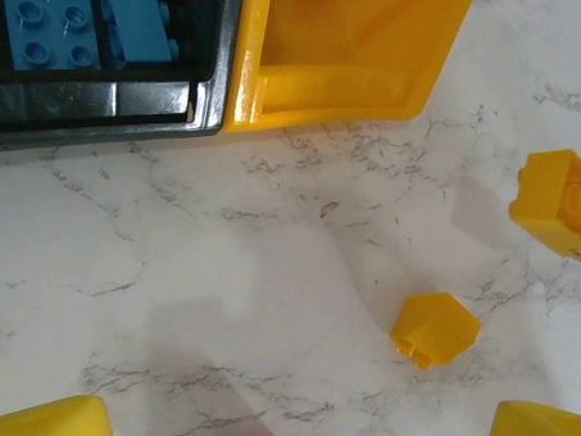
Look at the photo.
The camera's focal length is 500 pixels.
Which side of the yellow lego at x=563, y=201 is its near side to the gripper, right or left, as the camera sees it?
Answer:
left
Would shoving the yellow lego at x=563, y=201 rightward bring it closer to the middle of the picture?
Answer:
no
